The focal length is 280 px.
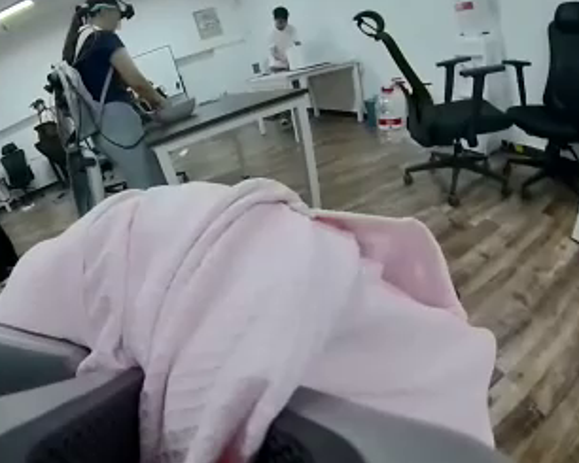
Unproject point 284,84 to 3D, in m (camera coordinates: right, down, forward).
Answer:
(0.021, -1.518, 2.864)

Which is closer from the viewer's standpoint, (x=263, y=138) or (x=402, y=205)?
(x=402, y=205)

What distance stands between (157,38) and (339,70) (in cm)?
305.8

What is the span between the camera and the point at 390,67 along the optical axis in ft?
9.064

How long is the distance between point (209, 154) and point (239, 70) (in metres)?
2.434

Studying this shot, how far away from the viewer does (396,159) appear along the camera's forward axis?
2.331m

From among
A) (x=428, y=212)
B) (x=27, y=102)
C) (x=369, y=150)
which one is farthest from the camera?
(x=27, y=102)

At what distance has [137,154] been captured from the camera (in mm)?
1225

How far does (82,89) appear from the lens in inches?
38.57

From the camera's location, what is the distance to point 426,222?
1.568 metres

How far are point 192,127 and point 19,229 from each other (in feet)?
10.167

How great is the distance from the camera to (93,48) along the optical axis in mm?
960

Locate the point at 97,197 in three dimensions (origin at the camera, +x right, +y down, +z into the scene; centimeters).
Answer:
(-89.6, -16.9, 114.3)

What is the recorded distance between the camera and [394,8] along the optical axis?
2365mm

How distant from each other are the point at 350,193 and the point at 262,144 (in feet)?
5.700

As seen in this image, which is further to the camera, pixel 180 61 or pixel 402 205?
pixel 180 61

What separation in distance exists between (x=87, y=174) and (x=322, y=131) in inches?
107.79

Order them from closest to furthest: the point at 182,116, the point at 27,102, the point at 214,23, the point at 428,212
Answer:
the point at 182,116 → the point at 428,212 → the point at 27,102 → the point at 214,23

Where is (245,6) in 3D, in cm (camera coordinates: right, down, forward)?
(-48.6, -392.7, 429.0)

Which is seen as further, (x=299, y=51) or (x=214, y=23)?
(x=214, y=23)

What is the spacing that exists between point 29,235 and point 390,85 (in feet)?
12.804

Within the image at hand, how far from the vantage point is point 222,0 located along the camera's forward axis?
13.886 ft

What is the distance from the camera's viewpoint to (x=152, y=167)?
131.7 cm
